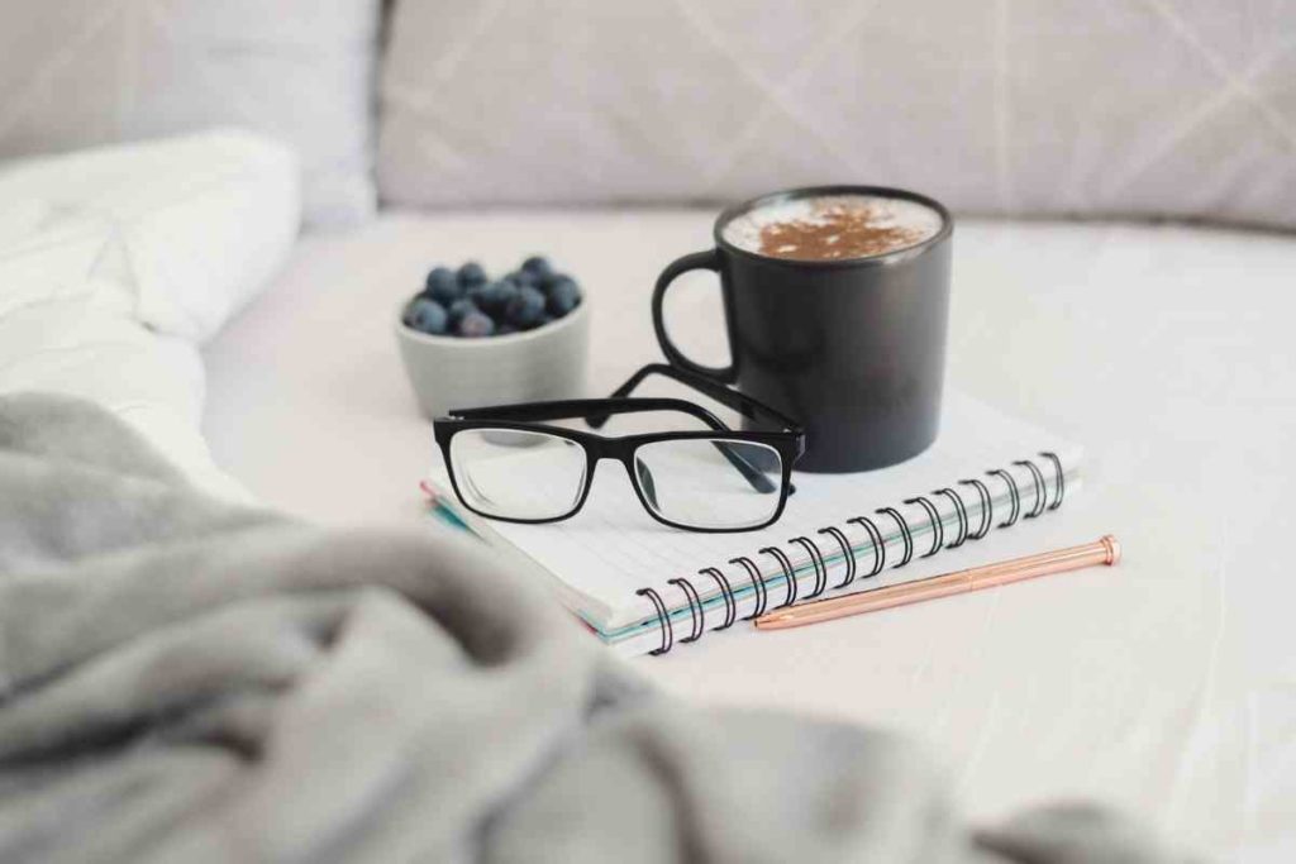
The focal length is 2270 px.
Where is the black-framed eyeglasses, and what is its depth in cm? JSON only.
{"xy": [653, 462], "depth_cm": 90.9}
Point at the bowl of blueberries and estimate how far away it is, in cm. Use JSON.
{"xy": [494, 335], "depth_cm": 99.1}
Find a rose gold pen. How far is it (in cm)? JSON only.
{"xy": [946, 583], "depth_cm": 84.2}
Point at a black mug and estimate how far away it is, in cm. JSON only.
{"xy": [833, 338], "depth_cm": 89.2}
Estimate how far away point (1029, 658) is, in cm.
80.5
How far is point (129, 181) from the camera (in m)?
1.12
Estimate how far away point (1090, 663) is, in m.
0.80
